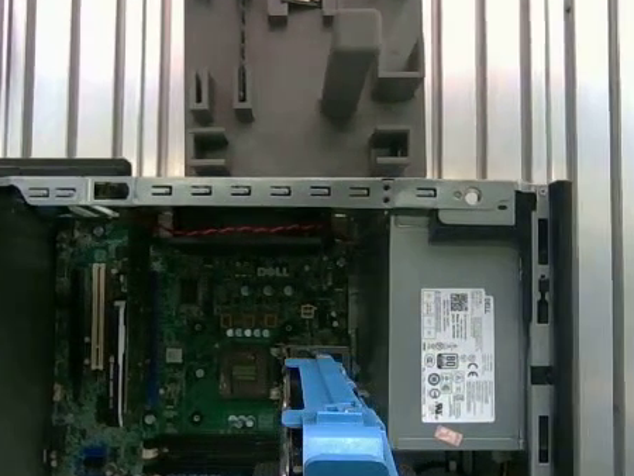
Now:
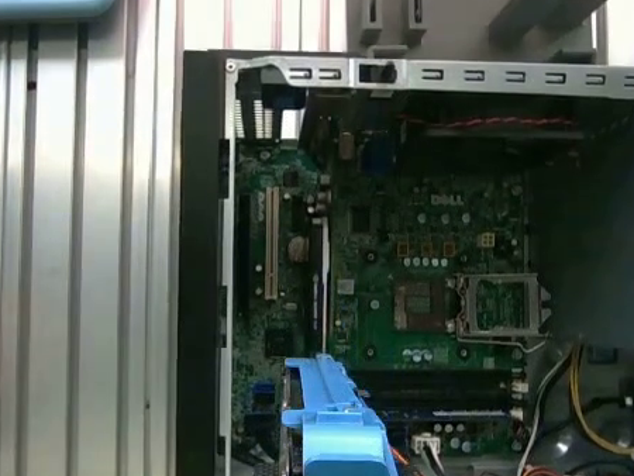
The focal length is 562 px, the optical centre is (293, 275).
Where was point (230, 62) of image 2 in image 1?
out of view
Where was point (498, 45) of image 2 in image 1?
[328, 119]
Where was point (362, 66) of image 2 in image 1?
[97, 185]
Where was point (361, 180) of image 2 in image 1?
[189, 254]
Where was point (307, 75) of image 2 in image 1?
[45, 194]
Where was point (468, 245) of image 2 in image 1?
[293, 315]
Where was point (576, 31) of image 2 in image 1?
[409, 102]
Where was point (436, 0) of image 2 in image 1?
[268, 76]
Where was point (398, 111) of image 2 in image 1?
[160, 214]
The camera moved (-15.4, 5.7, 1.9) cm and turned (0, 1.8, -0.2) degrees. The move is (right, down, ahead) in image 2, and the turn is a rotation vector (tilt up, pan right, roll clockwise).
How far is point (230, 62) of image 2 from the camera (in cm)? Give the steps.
Match in image 1: out of view, so can't triangulate
Depth: about 29.0 cm
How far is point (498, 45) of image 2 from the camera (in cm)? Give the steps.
Match in image 1: (328, 119)
Lens distortion: small
With the camera's turn undone = (328, 119) rotated by (0, -1.8, 0.2) degrees = (311, 119)
Shift in x = 311 - 498 = -187 px
Pixels from centre = 311 - 293 = 18 px
Depth = (focal length * move right - pixels from centre * move ahead) / shift = (562 * (-15.4) - 18 * 1.9) / (-187) = (-8654.8 - 34.2) / (-187) = -8689 / (-187) = 46.5 cm
